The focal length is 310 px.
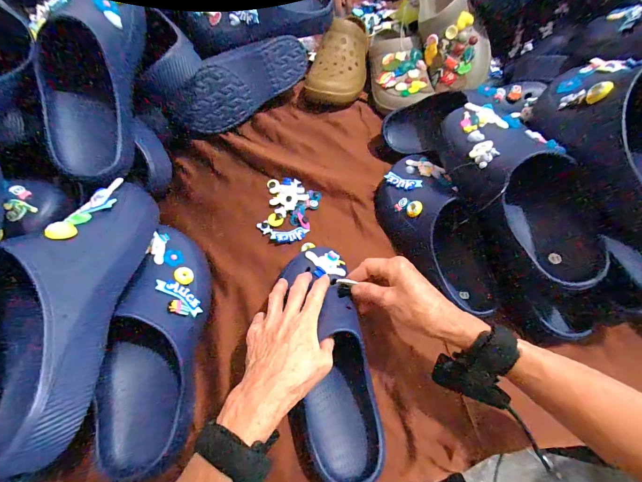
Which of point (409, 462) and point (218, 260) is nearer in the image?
point (409, 462)

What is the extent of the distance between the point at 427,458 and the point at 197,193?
0.501 metres

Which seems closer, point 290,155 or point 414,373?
point 414,373

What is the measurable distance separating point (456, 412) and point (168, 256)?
41.9cm

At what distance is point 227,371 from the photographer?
15.67 inches

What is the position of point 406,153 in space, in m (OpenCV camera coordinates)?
(0.150, -0.154, 0.548)

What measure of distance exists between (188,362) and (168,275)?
112 millimetres

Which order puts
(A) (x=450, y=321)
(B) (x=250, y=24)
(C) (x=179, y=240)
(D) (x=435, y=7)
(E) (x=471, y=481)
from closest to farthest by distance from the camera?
1. (A) (x=450, y=321)
2. (C) (x=179, y=240)
3. (B) (x=250, y=24)
4. (D) (x=435, y=7)
5. (E) (x=471, y=481)

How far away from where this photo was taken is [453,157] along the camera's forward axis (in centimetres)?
42.6

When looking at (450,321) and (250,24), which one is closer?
(450,321)

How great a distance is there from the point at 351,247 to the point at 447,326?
0.713 ft

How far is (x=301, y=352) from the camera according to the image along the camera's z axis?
1.001 ft

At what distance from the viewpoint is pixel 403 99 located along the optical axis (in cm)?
58.1

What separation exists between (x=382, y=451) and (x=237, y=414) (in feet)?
0.537

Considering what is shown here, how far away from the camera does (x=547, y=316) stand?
419mm

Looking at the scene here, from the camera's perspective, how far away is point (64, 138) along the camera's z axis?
0.378 m

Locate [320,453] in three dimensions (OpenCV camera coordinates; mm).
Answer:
(-1, 229, 322)

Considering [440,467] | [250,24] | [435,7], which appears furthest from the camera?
[435,7]

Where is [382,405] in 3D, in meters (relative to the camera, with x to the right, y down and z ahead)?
(0.077, 0.209, 0.381)

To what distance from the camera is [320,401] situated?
350 mm

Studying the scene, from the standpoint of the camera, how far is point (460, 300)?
0.423 m

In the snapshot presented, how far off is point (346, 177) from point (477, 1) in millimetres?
413

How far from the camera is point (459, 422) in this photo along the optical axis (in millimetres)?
366
